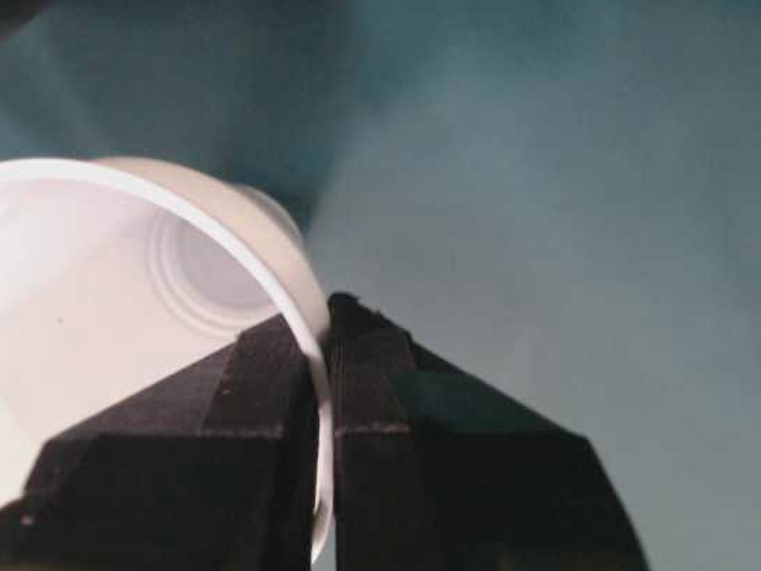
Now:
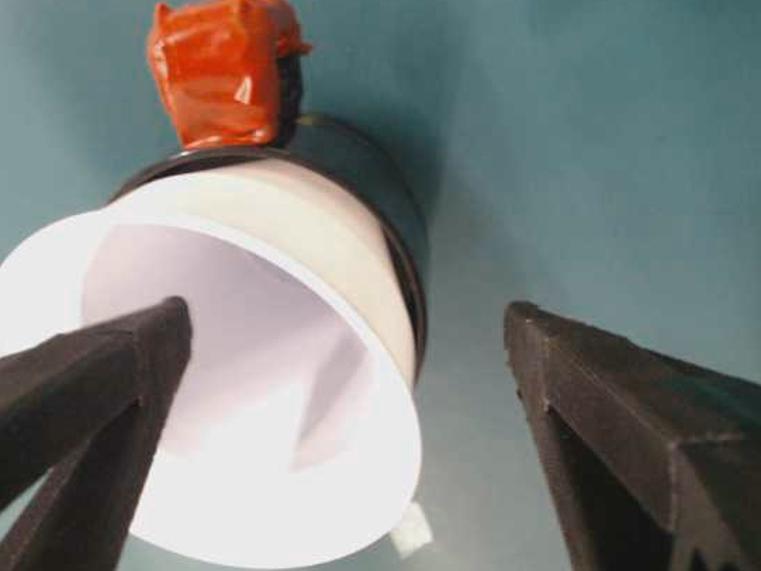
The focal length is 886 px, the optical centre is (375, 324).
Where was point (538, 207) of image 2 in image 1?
out of view
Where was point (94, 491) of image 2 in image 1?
on the gripper
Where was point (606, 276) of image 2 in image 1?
out of view
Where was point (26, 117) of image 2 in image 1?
out of view
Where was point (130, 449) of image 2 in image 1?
on the gripper
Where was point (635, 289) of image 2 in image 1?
out of view
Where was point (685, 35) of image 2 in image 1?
out of view
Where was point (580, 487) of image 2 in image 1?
on the gripper
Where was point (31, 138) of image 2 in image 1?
out of view
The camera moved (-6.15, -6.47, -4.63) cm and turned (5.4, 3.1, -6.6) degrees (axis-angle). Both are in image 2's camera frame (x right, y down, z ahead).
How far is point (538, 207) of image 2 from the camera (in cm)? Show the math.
In image 1: out of view, so can't triangulate
Estimated depth: about 22.9 cm
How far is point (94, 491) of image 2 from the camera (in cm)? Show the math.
In image 1: it moves with the camera, so can't triangulate
Estimated depth: about 9.7 cm
